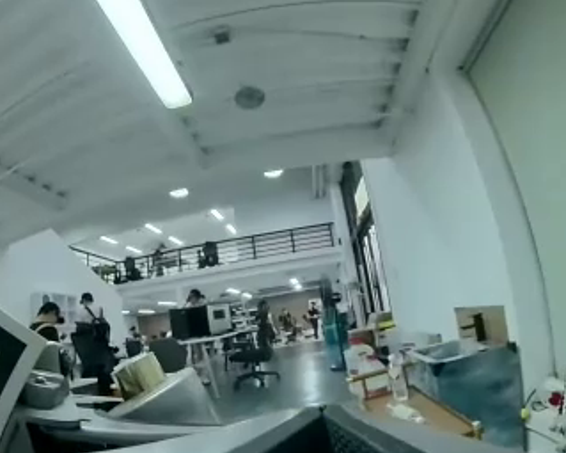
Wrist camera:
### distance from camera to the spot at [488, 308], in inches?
The camera is 48.2 in from the spot at [488, 308].

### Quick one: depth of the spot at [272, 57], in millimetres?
About 1822 mm from the camera.

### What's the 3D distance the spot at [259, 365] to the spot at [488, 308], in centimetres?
I'd say 314.4 cm.

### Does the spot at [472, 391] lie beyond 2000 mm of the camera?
No.

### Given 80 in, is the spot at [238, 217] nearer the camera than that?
No.

